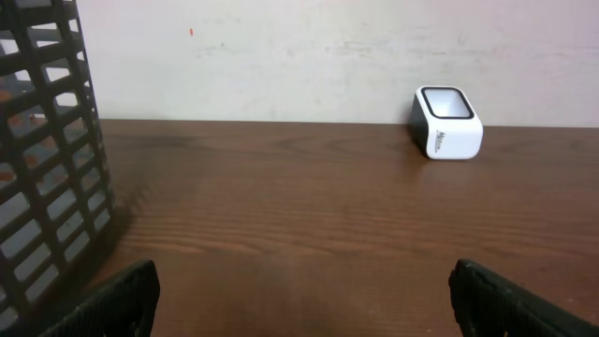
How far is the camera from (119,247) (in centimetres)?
32.1

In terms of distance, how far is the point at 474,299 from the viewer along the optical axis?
77 millimetres

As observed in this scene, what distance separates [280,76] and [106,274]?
1.382ft

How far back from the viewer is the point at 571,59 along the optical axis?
0.543 metres

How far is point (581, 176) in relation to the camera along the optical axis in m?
0.458

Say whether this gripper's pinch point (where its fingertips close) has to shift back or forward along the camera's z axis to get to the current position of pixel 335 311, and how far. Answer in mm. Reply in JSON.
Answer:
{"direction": "forward", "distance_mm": 168}

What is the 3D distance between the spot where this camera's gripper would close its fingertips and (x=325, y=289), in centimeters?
20.3

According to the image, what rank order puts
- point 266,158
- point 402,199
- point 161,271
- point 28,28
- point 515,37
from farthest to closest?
point 515,37 → point 266,158 → point 402,199 → point 161,271 → point 28,28

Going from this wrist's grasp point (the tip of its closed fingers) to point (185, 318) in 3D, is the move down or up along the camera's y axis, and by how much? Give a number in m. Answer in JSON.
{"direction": "down", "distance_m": 0.092}

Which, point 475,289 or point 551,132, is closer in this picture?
point 475,289

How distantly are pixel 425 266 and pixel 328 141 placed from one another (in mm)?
290

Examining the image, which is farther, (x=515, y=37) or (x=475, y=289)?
(x=515, y=37)

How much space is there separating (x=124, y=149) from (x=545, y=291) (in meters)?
0.590

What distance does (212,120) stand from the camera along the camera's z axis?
24.47 inches

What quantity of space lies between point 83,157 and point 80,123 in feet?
0.097

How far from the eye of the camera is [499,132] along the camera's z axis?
0.591 metres

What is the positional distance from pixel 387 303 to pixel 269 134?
1.234ft

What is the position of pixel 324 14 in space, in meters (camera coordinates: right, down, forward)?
(0.038, -0.263, 0.514)

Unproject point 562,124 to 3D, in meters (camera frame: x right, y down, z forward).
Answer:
(0.528, -0.092, 0.607)

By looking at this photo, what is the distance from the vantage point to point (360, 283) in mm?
288

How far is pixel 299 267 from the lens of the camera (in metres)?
0.303

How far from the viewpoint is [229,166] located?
0.466m

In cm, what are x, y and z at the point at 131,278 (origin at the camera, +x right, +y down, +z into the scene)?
(-4.8, 3.1, 8.5)

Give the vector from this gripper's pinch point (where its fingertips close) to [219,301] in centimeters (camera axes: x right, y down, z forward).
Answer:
(-7.2, 8.4, 17.4)

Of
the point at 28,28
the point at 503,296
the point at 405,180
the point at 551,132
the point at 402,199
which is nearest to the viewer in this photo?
the point at 503,296

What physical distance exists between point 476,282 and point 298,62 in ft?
1.746

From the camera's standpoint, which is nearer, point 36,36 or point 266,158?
point 36,36
